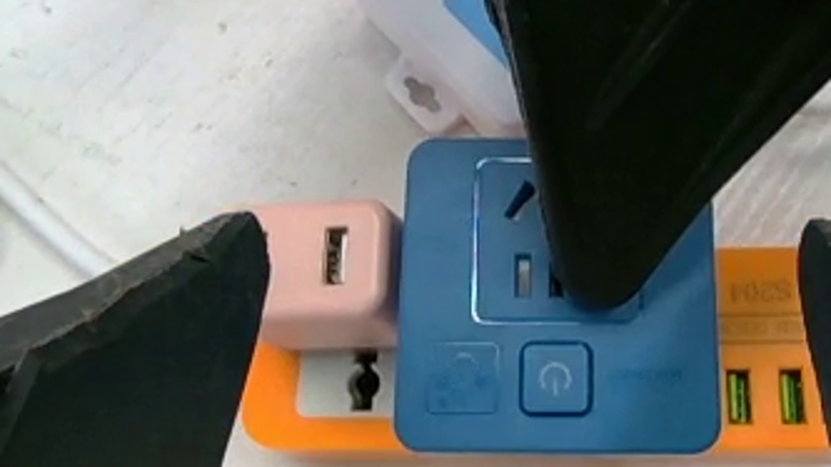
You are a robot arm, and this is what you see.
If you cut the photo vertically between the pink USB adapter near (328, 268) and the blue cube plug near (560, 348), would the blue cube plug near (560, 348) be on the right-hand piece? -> yes
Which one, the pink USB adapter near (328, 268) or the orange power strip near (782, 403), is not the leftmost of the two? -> the orange power strip
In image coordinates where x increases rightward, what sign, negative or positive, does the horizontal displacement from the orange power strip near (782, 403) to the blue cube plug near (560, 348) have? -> negative
